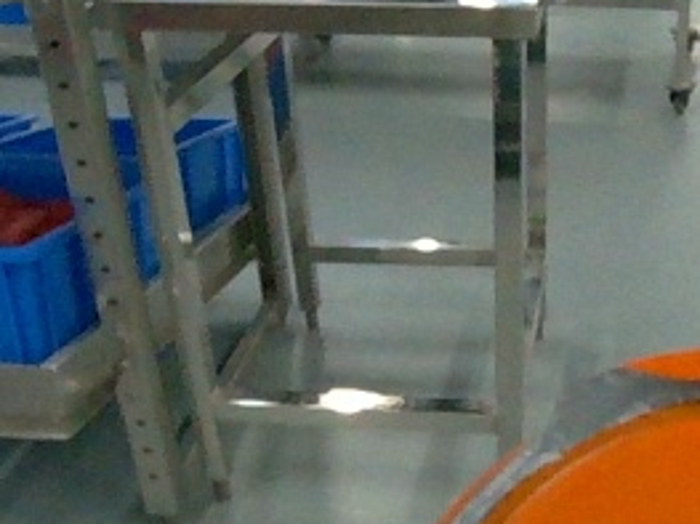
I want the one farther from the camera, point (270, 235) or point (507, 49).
point (270, 235)

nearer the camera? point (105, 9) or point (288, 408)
point (105, 9)

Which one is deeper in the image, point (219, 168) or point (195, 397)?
point (219, 168)

